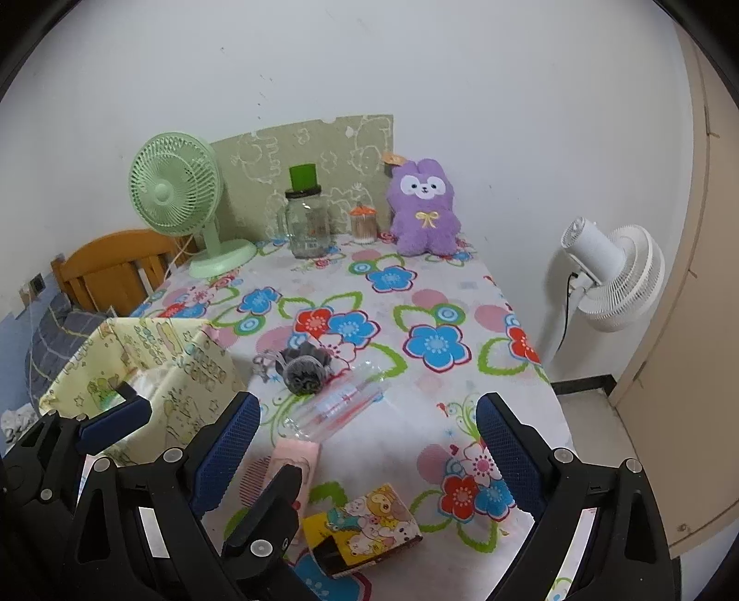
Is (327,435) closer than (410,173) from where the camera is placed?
Yes

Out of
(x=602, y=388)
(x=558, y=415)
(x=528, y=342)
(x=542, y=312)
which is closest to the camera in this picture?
(x=558, y=415)

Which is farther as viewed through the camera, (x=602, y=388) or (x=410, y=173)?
(x=602, y=388)

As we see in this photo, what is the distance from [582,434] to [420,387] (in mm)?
1102

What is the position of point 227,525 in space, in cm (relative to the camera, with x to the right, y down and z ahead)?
(-11.5, 17.1, 16.6)

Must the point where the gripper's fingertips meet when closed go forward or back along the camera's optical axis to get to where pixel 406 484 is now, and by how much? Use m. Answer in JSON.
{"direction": "forward", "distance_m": 0.070}

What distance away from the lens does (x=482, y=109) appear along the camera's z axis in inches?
18.52

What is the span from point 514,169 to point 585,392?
3.574 feet

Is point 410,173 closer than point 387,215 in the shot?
Yes

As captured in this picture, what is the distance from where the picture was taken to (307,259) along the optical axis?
1.824ft

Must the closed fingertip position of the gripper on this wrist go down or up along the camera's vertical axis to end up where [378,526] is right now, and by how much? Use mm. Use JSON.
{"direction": "down", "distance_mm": 104}

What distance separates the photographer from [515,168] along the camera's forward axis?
54.5 cm

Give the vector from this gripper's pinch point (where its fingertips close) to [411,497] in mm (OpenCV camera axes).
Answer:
(33, 105, 60)

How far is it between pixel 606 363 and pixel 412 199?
3.726 ft

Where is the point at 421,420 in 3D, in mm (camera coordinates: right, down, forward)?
(50, 96, 249)

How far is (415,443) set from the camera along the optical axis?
0.230 m

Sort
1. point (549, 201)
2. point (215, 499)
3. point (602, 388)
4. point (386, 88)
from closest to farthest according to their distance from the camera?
1. point (215, 499)
2. point (386, 88)
3. point (549, 201)
4. point (602, 388)

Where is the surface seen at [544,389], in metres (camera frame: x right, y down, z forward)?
(0.192, 0.079, 0.259)

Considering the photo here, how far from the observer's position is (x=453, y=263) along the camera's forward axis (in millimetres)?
503

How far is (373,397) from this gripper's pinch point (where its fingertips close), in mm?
145

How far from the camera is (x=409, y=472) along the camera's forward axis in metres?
0.208

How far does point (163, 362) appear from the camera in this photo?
0.874 feet

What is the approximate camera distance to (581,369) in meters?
0.942

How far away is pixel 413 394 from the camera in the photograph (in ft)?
0.901

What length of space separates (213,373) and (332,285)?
0.885 feet

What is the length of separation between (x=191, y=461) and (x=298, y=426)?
17.9 cm

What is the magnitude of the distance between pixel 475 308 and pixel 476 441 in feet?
0.696
